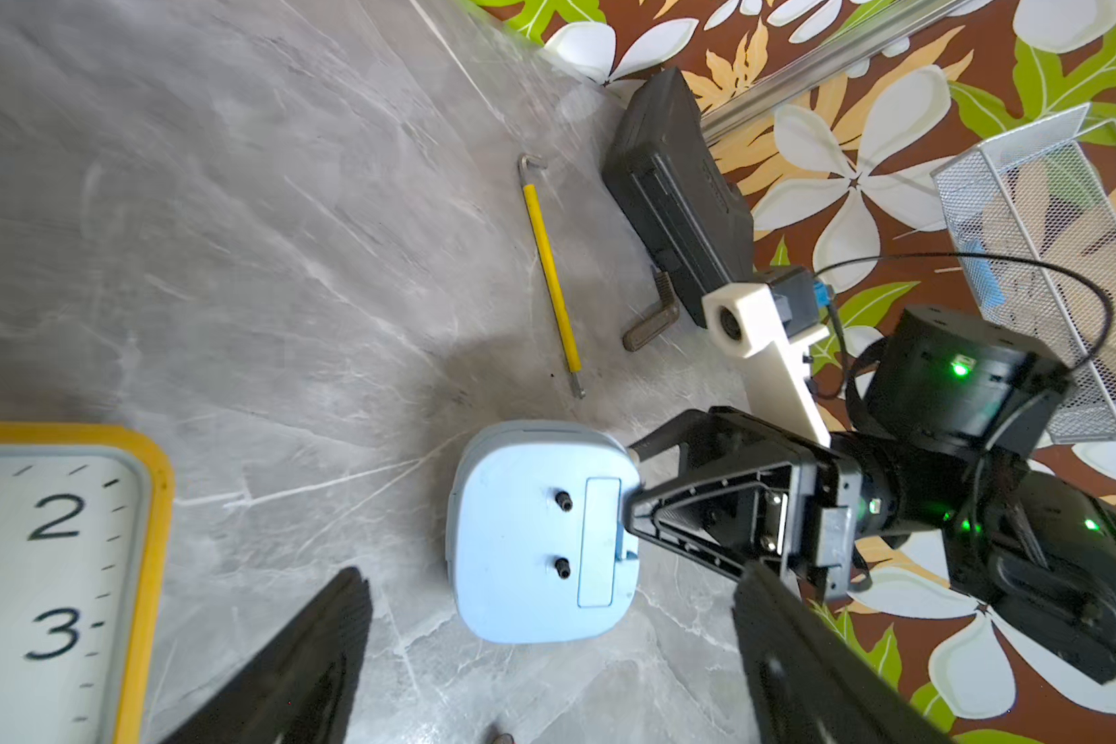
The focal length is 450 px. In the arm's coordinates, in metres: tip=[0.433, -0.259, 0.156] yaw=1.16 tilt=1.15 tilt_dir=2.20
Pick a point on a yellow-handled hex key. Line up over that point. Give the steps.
Yellow-handled hex key: pixel (529, 160)
Going straight down, the gripper lands at: (286, 579)
Gap right in the picture ≈ 0.113 m
Gap up in the picture ≈ 0.279 m
Picture right, in the arm's axes = (cos(yaw), sin(yaw)) = (cos(1.16), sin(1.16)) = (0.399, 0.917)
Picture up, in the arm's axes = (-sin(yaw), cos(yaw)) = (-0.917, 0.399)
Move = gap right * picture right + gap up * picture up = 0.113 * (0.399, 0.917) + 0.279 * (-0.917, 0.399) = (-0.211, 0.215) m
New position = tip + move = (0.433, -0.259) + (-0.211, 0.215) = (0.222, -0.044) m
Length of the move = sqrt((-0.211)^2 + 0.215^2) = 0.301 m
Lined up already (within 0.02 m)? 0.301 >= 0.02, so no
